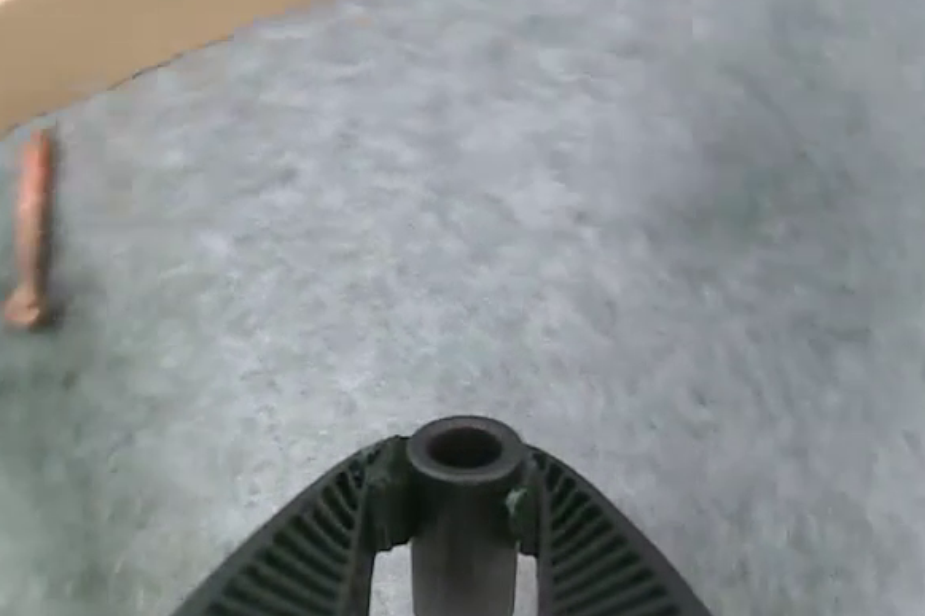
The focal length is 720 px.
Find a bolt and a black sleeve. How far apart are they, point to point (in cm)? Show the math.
Bolt: pixel (32, 226), depth ≈ 28.0 cm
Black sleeve: pixel (462, 565), depth ≈ 12.8 cm
Gap in the image plane ≈ 19.6 cm
Depth gap = 28.0 − 12.8 = 15.2 cm
Distance = √(gap in the image plane² + depth gap²) = √(19.6² + 15.2²) = 24.8 cm
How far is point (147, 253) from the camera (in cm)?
28.4
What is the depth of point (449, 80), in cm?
27.5
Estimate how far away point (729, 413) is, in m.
0.268
